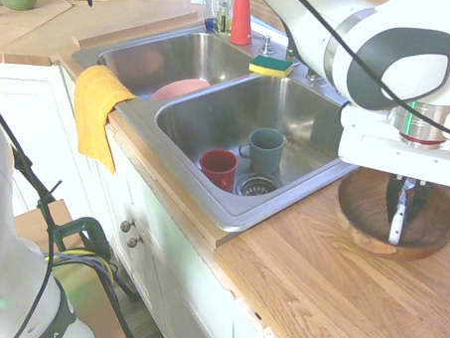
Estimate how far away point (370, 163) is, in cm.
52.6
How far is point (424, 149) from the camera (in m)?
0.48
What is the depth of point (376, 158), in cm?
51.7
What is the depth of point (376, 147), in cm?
50.9
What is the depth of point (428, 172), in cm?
49.2
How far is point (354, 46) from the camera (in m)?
0.36
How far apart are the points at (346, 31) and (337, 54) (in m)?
0.02
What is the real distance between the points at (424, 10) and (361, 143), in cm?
20.0
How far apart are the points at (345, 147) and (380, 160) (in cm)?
4.9
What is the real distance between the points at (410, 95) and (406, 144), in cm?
13.1
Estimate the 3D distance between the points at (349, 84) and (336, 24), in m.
0.07
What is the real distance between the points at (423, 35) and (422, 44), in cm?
1.0
